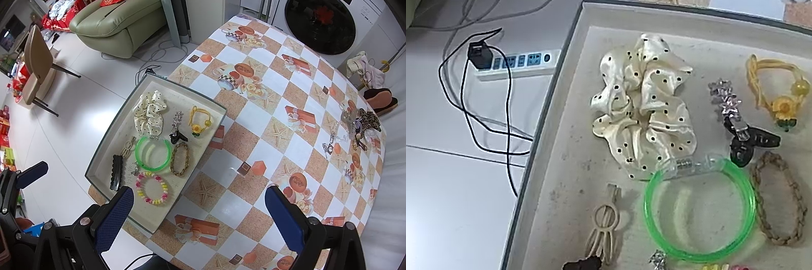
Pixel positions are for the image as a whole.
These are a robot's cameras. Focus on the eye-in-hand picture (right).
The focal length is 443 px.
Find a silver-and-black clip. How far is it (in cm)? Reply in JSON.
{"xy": [738, 128], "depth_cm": 29.9}
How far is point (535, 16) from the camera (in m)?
1.052
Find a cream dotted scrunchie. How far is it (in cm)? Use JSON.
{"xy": [641, 106], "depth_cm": 30.3}
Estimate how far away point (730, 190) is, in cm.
31.2
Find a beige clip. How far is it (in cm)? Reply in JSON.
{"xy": [605, 231], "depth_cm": 30.3}
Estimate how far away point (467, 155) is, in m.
0.960
